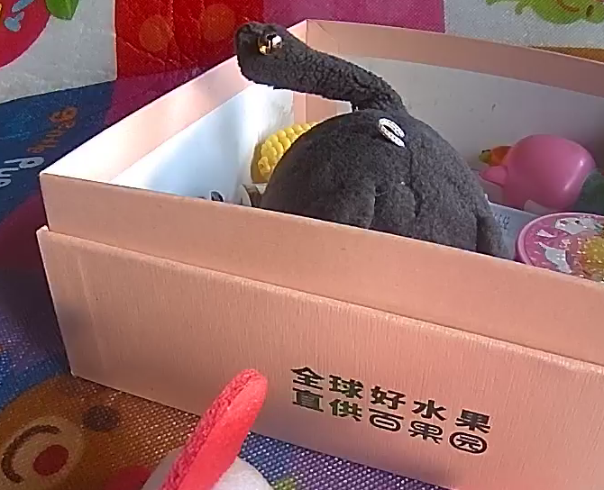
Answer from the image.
I need to know: is the surface at x=30, y=61 over 200 mm from the camera? Reply YES or NO. -> YES
Measure the straight-line distance from the surface at x=134, y=58 to the surface at x=30, y=61. Roughly is fine. Reply in plain English. -> Somewhere around 85 mm.
Give me the range from the camera to the surface at x=215, y=113. Roughly is fine. Reply in plain English. -> 244 mm from the camera.
If you measured straight from the surface at x=215, y=113 to the surface at x=187, y=210 with a ruler, what would you get? Roughly is fine. Reply in plain English. -> Close to 104 mm.
Between the surface at x=230, y=350 and the surface at x=481, y=336, which is further from where the shot was taken? Reply in plain English. -> The surface at x=230, y=350 is further.
